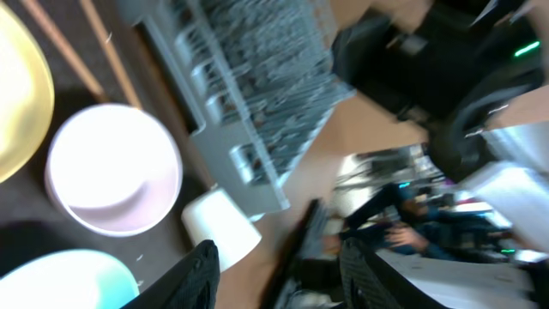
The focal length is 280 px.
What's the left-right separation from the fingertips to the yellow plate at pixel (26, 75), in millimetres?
Just about 218 millimetres left.
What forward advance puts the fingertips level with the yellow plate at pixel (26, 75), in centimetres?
The yellow plate at pixel (26, 75): 17.5 centimetres.
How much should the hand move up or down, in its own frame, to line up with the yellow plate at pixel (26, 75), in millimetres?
The gripper should go 28 millimetres up.
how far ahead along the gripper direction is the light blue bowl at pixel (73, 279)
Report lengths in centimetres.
That'd be 10.1 centimetres.
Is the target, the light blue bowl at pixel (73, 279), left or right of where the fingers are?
Left!
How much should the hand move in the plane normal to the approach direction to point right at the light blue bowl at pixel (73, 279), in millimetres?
You'd move 181 millimetres left and 135 millimetres down.
